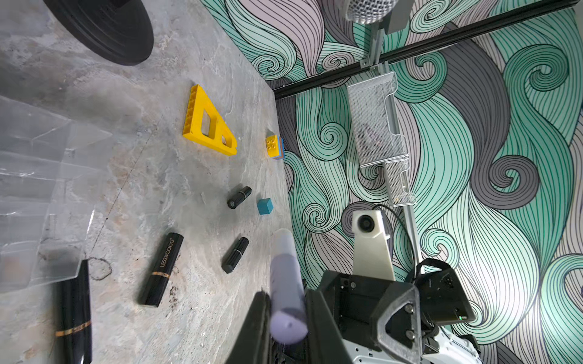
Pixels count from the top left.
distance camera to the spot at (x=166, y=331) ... 25 centimeters.
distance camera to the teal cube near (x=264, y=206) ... 53 centimeters.
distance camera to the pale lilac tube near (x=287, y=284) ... 8 centimeters.
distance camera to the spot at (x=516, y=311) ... 64 centimeters.
